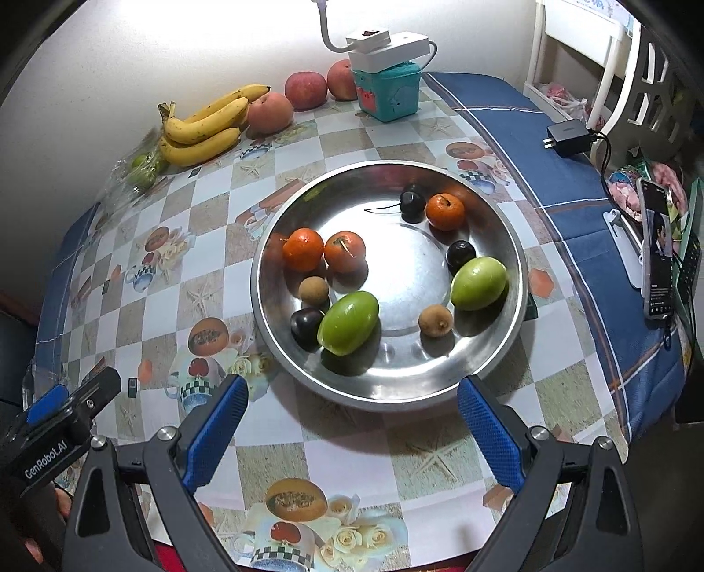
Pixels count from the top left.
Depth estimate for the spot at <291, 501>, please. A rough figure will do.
Close to 18 centimetres.

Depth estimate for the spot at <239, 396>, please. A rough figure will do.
Close to 10 centimetres.

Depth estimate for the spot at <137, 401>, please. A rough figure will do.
Close to 23 centimetres.

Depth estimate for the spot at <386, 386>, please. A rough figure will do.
Close to 20 centimetres.

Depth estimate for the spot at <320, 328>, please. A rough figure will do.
Close to 20 centimetres.

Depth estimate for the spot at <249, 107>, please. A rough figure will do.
Close to 33 centimetres.

